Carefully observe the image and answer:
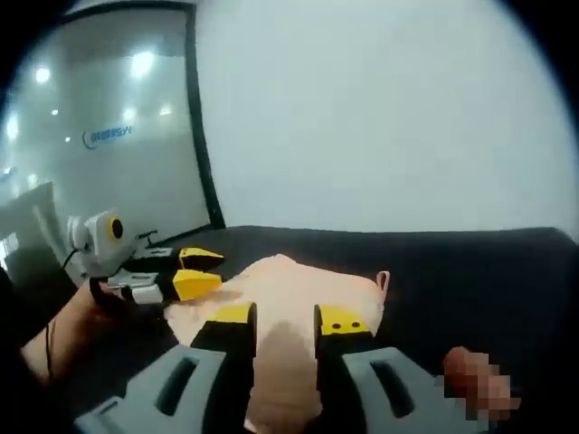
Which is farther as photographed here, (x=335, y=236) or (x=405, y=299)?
(x=335, y=236)

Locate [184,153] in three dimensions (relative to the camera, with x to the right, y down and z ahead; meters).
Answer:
(-0.511, -0.312, 0.804)

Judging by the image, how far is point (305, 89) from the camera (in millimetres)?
432

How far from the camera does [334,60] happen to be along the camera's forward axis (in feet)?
1.147

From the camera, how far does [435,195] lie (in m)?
0.325

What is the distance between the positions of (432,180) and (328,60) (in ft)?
1.259

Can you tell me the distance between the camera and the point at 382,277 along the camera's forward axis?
24.4 centimetres

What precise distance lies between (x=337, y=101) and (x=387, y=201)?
0.269 m

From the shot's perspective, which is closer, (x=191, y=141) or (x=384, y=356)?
(x=384, y=356)

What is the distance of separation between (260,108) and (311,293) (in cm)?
57.6

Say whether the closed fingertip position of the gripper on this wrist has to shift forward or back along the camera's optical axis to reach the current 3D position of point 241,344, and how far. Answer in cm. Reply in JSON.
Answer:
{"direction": "back", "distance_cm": 6.3}

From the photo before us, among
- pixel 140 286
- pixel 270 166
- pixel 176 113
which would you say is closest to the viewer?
pixel 140 286

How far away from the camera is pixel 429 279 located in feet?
0.660

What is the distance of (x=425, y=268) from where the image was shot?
231 millimetres

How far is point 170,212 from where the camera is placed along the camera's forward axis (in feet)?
2.523

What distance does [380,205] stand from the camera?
0.421 metres

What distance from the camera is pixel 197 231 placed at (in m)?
0.877

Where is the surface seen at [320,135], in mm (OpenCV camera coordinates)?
(84, -211, 459)

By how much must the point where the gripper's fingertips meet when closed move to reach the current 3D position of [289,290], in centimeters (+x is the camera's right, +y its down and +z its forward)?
(-1.0, 2.8, 7.7)

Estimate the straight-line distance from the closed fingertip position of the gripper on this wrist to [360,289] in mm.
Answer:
91

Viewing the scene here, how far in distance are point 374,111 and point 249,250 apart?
462 millimetres

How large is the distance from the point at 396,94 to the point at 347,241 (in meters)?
0.357

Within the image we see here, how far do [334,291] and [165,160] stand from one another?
0.892 meters

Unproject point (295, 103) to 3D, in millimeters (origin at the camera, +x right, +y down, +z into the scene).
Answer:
(20, -316, 468)

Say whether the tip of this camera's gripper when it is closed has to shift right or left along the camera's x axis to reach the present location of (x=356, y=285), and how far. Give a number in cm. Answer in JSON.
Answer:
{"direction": "right", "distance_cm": 6.6}

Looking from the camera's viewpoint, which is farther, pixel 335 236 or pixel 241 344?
pixel 335 236

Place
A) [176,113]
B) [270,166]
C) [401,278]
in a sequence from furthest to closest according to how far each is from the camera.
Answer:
[176,113]
[270,166]
[401,278]
